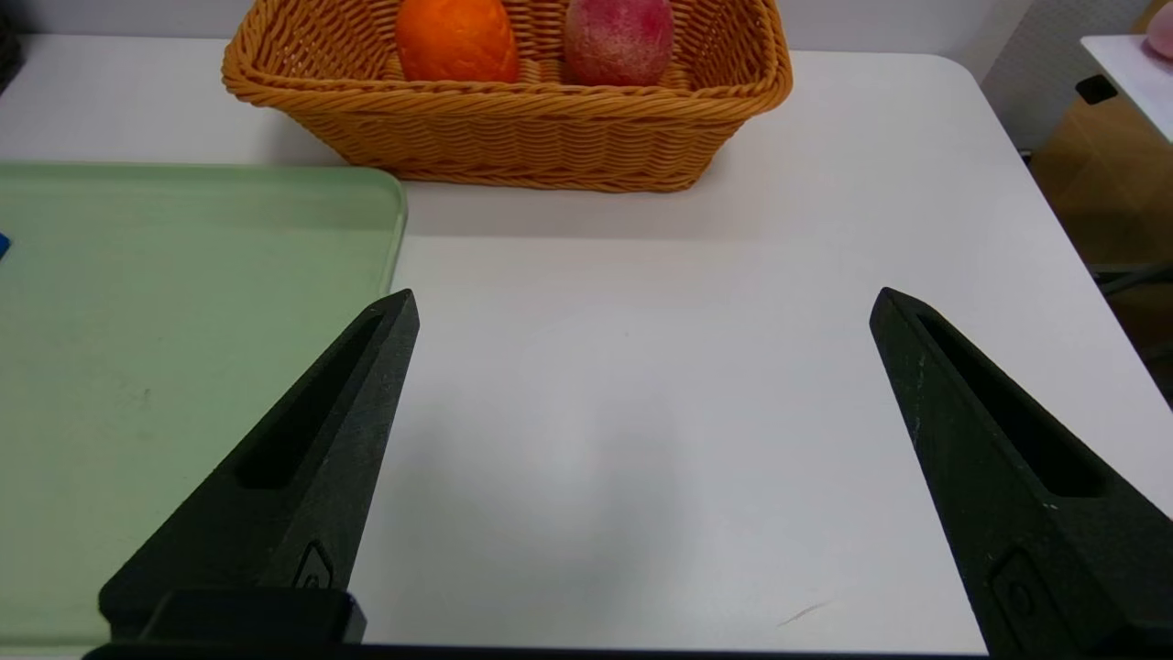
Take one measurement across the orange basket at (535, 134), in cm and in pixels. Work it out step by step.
True span ≈ 27.3 cm
Edges: (235, 95), (785, 95)
Span in the image = 785 − 235 = 550 px
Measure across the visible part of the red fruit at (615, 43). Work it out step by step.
True span ≈ 6.8 cm
Edges: (564, 43), (672, 43)
Span in the image = 672 − 564 = 108 px
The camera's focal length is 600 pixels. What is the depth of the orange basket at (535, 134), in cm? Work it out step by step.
Depth = focal length × true span / span in the image = 600 × 27.3 / 550 = 29.8 cm
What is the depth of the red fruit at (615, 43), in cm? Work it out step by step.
Depth = focal length × true span / span in the image = 600 × 6.8 / 108 = 37.8 cm
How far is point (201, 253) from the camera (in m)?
0.340
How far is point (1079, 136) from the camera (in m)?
1.739
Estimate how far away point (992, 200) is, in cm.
38.8
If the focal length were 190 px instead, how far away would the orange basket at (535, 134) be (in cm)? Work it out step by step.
Depth = focal length × true span / span in the image = 190 × 27.3 / 550 = 9.4 cm
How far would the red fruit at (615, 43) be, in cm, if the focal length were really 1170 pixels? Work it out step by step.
Depth = focal length × true span / span in the image = 1170 × 6.8 / 108 = 73.7 cm
